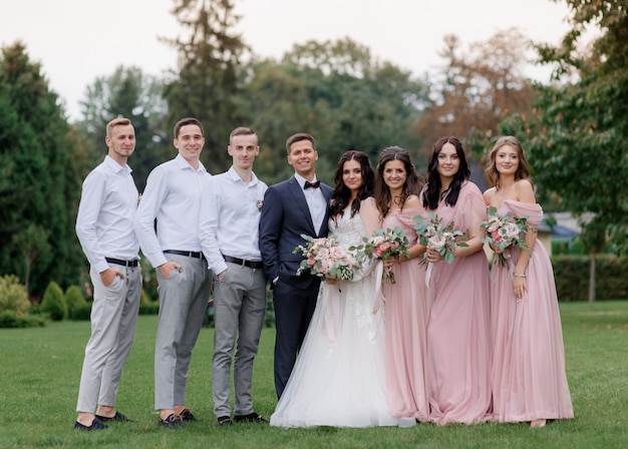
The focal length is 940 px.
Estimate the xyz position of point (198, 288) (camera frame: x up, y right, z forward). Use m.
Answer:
(-0.57, -1.04, 8.44)

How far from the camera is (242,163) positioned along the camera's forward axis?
8570mm

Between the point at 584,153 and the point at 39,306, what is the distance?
17.8 metres

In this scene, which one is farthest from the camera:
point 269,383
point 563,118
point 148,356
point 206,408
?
point 563,118

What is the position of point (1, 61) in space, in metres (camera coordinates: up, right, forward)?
(6.05, -11.59, 34.84)

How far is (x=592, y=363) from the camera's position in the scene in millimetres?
13422

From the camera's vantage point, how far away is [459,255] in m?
8.33

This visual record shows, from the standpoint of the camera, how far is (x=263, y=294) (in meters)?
8.68

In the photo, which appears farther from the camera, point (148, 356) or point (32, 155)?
point (32, 155)

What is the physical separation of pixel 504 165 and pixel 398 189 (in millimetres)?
966

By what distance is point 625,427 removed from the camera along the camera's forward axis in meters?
7.95

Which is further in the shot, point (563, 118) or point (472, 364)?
point (563, 118)

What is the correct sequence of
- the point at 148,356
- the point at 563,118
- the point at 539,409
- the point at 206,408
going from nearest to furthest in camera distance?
the point at 539,409 < the point at 206,408 < the point at 148,356 < the point at 563,118

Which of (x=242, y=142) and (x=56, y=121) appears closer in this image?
(x=242, y=142)

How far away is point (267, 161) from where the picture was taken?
5119cm

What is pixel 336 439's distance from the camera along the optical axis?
7379 mm

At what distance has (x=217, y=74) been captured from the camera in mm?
46906

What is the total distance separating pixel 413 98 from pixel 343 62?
19.7 ft

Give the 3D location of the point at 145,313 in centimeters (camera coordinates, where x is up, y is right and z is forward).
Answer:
(-305, -578, 3231)

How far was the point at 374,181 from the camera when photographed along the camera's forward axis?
340 inches

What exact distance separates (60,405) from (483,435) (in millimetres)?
4683

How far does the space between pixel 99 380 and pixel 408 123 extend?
54721mm

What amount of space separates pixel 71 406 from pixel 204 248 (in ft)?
9.06
